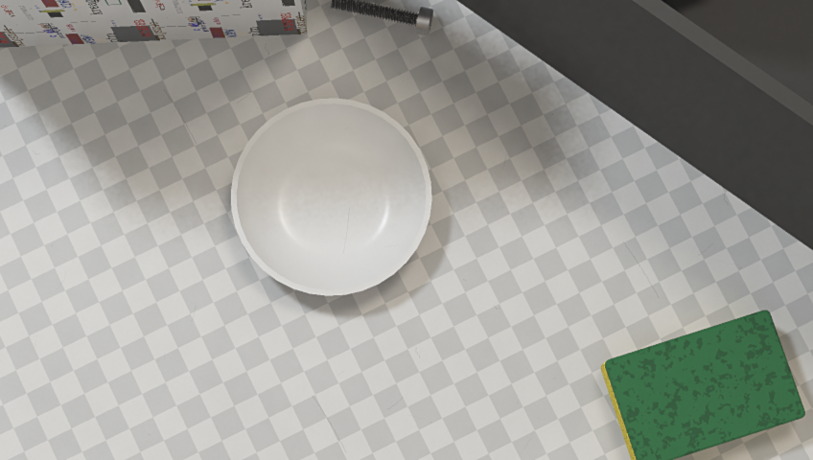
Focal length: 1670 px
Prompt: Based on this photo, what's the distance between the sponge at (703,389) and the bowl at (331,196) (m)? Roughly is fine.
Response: approx. 0.22 metres

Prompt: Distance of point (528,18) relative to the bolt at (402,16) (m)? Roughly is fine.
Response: approx. 0.08 metres

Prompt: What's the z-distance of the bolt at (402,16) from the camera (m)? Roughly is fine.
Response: approx. 0.91 metres

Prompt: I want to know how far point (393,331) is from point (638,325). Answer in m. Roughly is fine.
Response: approx. 0.13 metres

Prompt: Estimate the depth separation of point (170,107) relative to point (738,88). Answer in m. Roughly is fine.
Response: approx. 0.16 metres

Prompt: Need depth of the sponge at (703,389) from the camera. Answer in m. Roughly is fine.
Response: approx. 0.86 metres

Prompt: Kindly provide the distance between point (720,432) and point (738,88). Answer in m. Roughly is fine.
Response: approx. 0.20 metres

